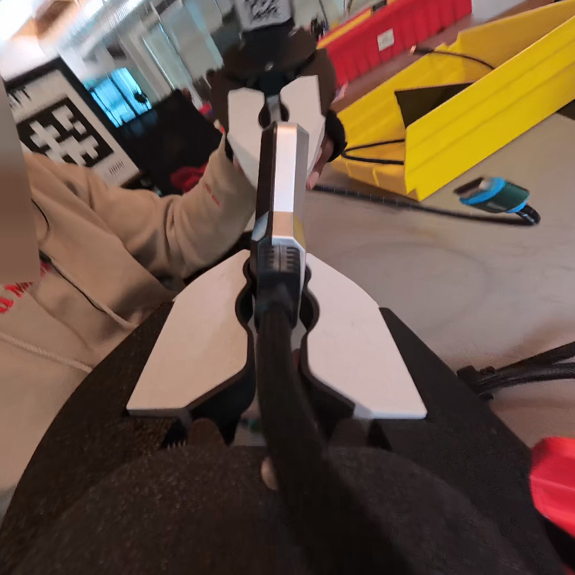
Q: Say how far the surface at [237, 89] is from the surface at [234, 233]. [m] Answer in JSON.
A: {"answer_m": 0.203}
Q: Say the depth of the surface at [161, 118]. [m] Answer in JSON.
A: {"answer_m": 1.118}
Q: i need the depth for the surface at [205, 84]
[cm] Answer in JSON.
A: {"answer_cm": 382.6}
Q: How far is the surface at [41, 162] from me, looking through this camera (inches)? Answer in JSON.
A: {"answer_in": 14.7}
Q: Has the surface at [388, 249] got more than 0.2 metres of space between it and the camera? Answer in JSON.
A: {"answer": true}
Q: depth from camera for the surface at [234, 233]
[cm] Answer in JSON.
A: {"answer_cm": 38.7}
